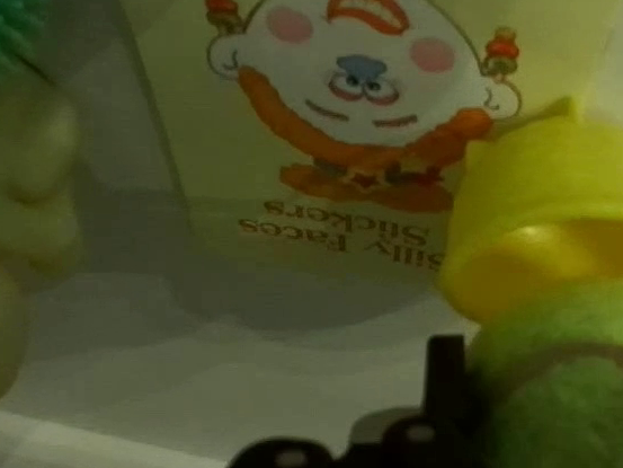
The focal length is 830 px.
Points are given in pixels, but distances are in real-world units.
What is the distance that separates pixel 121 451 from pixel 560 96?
1.281ft

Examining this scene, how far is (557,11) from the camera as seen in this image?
0.160 meters

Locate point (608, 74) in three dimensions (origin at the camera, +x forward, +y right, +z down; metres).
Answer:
(0.171, 0.064, -0.034)

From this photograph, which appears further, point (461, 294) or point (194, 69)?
point (194, 69)

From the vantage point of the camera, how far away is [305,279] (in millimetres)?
280

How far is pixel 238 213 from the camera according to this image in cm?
25.1

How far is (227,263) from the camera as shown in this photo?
0.930 feet

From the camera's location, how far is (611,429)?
5.12 inches

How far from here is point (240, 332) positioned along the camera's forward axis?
1.087 feet

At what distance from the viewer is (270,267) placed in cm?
27.9

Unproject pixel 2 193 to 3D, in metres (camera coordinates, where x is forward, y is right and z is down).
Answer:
(0.207, -0.070, -0.009)

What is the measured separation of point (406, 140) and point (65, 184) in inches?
3.44

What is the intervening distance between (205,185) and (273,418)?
202 millimetres

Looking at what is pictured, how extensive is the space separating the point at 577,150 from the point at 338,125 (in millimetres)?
62

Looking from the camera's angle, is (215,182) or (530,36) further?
(215,182)

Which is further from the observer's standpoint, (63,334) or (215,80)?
(63,334)

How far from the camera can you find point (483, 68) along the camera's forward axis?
177mm
